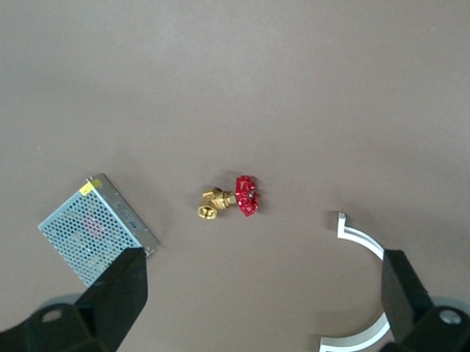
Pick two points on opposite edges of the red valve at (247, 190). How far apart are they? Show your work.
Actual size ≈ 5.0 cm
Opposite edges: (247, 176), (247, 216)
Apparent size = 216 - 176 = 40 px
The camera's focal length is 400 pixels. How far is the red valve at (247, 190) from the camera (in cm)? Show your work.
Depth = focal length · actual size / apparent size = 400 · 5.0 / 40 = 50.0 cm
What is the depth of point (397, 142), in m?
0.519
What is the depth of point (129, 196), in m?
0.556
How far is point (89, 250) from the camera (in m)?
0.534
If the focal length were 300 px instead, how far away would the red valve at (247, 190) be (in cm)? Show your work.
Depth = focal length · actual size / apparent size = 300 · 5.0 / 40 = 37.5 cm
